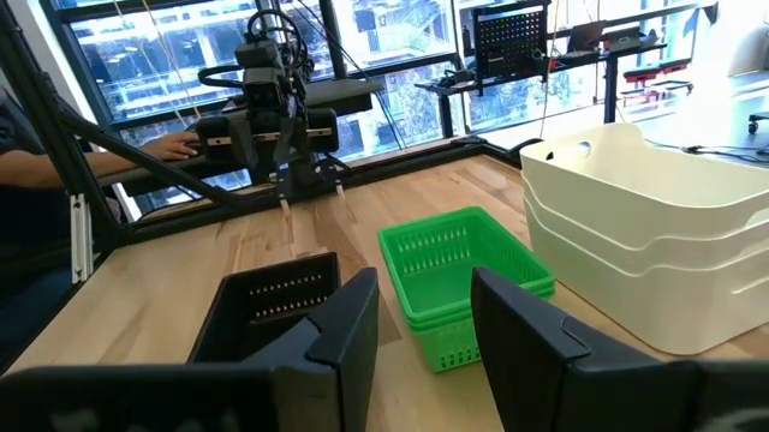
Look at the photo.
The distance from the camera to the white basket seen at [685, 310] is 266 mm.
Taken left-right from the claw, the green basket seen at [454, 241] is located 61 mm to the right.
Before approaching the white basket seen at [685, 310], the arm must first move 192 mm to the right and 97 mm down.
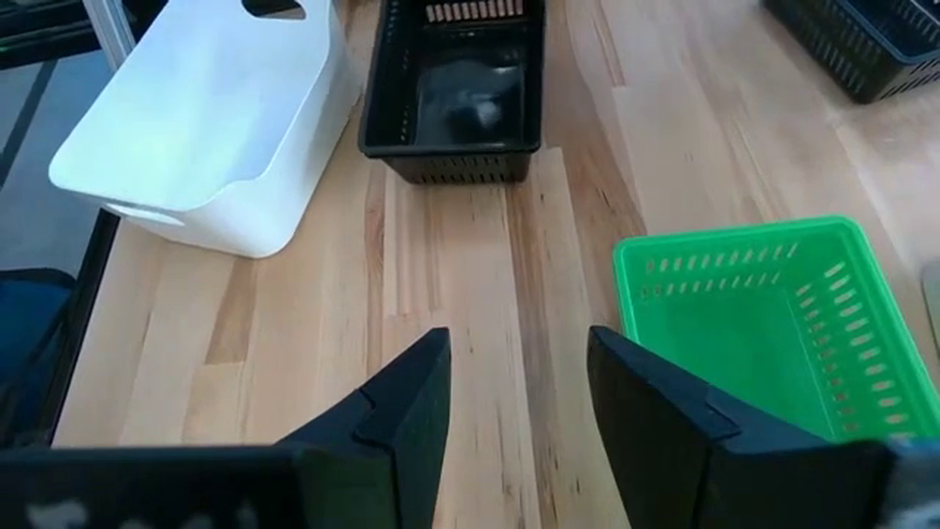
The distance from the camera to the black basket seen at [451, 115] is 374 mm.
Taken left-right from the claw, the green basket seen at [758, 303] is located 151 mm to the right.
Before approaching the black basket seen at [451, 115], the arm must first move 32 mm to the left and 35 mm up.
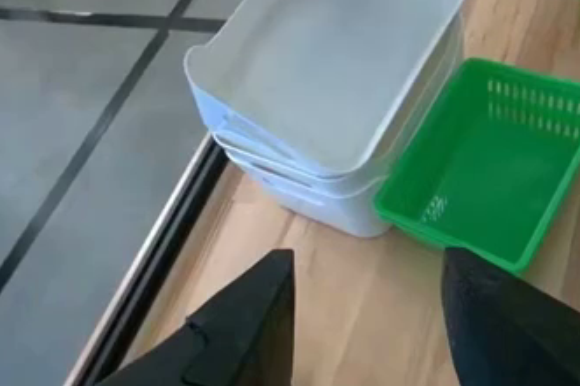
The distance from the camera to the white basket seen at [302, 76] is 440 mm.
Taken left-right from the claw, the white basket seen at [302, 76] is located 28 mm to the left.
